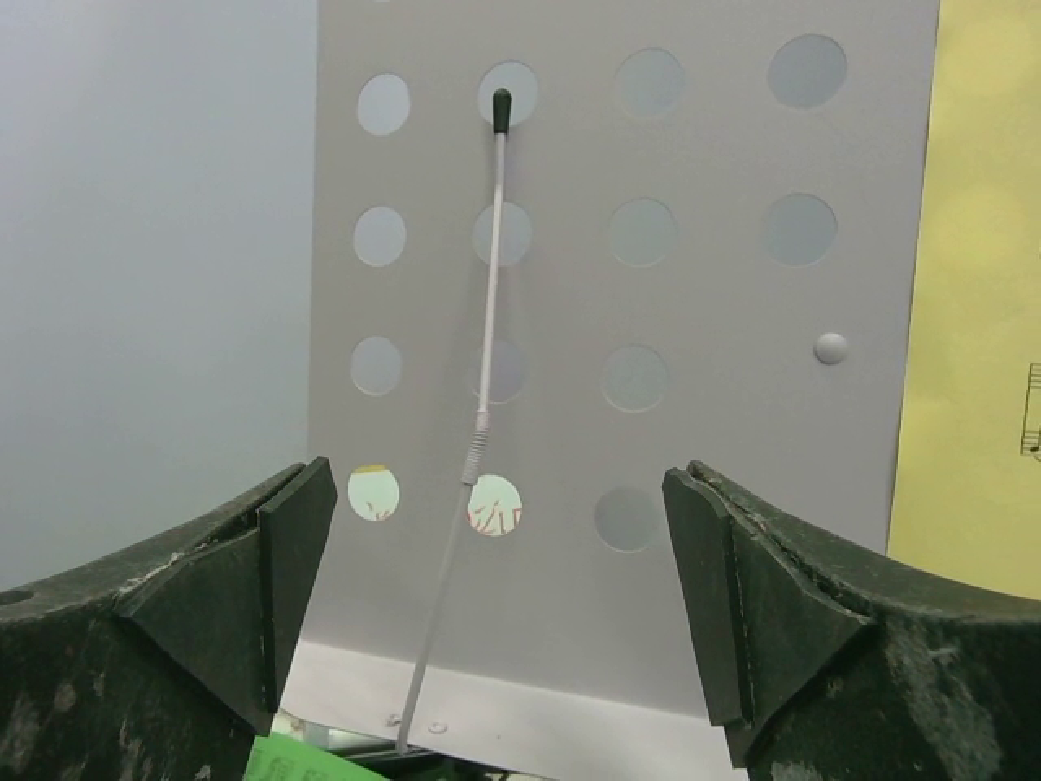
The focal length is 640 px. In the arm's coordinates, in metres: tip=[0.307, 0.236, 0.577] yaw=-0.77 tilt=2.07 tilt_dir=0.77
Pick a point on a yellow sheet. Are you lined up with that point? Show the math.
Yellow sheet: pixel (966, 505)
Spot straight below the gripper: (526, 742)
Error right in the picture ≈ 0.120 m
Error up in the picture ≈ 0.012 m
Picture right, in the arm's axes = (cos(yaw), sin(yaw)) = (cos(-0.77), sin(-0.77)) = (0.718, -0.696)
Picture up, in the arm's axes = (-sin(yaw), cos(yaw)) = (0.696, 0.718)
Move = error right × picture right + error up × picture up = 0.120 × (0.718, -0.696) + 0.012 × (0.696, 0.718) = (0.095, -0.075) m
Target = tip + move = (0.307, 0.236) + (0.095, -0.075) = (0.402, 0.161) m
Length of the move = √(0.095² + (-0.075)²) = 0.121 m
Lined up (within 0.02 m)? 0.121 ≥ 0.02, so no
